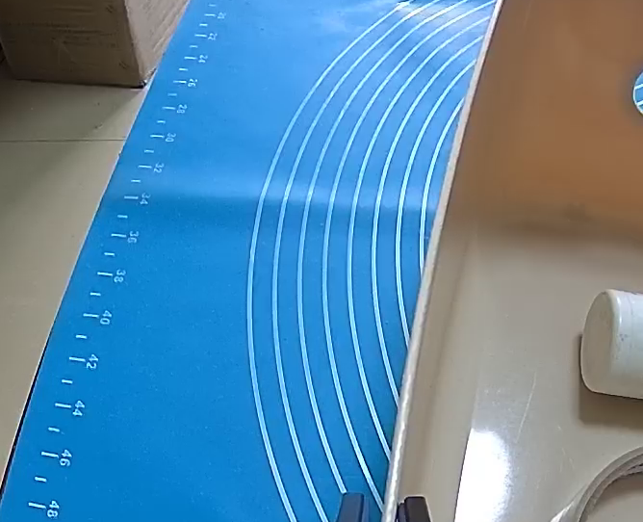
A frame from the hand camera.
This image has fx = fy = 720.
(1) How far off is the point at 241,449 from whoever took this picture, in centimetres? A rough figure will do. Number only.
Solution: 25
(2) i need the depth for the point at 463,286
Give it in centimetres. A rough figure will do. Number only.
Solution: 28
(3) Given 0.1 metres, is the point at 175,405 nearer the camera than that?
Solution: Nope
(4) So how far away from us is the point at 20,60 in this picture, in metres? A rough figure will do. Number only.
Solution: 1.04
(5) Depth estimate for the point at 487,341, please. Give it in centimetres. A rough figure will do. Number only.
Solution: 27
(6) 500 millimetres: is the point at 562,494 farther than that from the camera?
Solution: Nope
